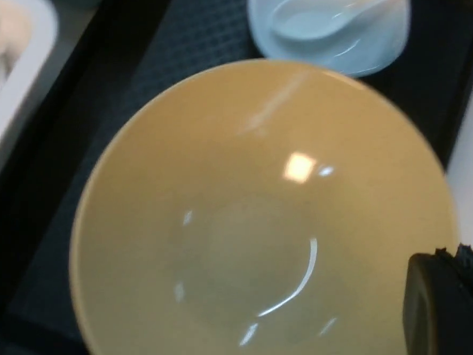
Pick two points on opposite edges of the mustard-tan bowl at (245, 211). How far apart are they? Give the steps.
Actual size: about 22.1 cm
Edges: (78, 207), (451, 207)
Size in the image = 451 - 78 = 373 px
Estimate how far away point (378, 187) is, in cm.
33.1
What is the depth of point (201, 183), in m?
0.36
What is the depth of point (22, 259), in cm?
34.7
